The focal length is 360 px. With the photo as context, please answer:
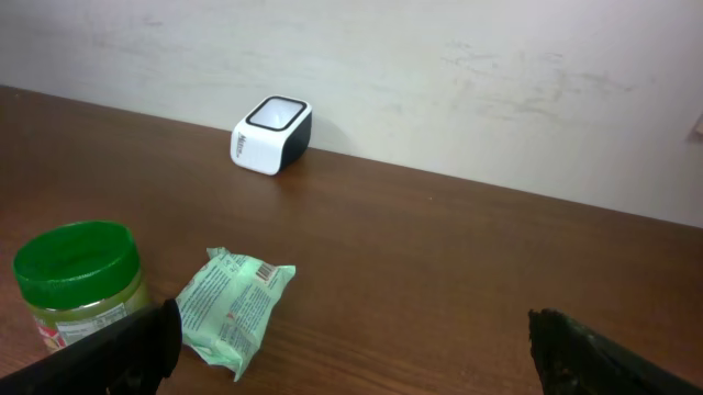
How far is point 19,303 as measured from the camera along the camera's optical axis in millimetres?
292

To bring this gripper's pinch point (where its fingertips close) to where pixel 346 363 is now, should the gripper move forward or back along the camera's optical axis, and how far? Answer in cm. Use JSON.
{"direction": "forward", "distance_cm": 18.3}

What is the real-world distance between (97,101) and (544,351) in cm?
89.6

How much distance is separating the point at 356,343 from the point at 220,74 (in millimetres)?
541

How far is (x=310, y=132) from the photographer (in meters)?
0.607

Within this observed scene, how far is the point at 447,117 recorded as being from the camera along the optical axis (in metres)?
0.572

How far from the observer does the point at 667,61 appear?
18.36 inches

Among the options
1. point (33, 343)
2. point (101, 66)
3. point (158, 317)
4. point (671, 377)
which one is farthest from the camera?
point (101, 66)

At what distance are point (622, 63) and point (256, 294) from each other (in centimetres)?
55.1

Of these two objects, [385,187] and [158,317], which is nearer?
[158,317]

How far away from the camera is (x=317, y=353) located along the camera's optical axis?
0.282 meters

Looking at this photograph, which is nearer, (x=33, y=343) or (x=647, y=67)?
(x=33, y=343)

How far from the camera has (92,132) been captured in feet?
2.000

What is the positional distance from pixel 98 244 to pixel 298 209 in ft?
0.865

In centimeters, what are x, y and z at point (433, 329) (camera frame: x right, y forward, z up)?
(7.5, 31.6, -11.9)

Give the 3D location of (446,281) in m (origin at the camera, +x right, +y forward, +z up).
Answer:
(0.104, 0.376, -0.090)

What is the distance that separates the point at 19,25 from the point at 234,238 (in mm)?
719

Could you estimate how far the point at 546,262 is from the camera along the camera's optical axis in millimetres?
424

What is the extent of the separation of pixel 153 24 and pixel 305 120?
344 millimetres

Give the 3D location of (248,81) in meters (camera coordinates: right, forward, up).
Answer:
(-0.177, 0.632, 0.204)

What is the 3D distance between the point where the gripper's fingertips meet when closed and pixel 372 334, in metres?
0.227

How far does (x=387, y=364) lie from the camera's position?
11.05 inches

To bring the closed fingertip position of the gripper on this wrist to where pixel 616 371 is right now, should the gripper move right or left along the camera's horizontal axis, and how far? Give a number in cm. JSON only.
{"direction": "right", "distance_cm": 4.9}

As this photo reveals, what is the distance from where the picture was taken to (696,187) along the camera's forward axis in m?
0.523

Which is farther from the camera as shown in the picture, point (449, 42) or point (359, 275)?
point (449, 42)

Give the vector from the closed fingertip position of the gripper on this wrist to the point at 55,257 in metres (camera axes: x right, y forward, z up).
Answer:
(-0.173, 0.114, -0.001)

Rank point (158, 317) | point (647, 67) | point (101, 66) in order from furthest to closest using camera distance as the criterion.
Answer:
point (101, 66)
point (647, 67)
point (158, 317)
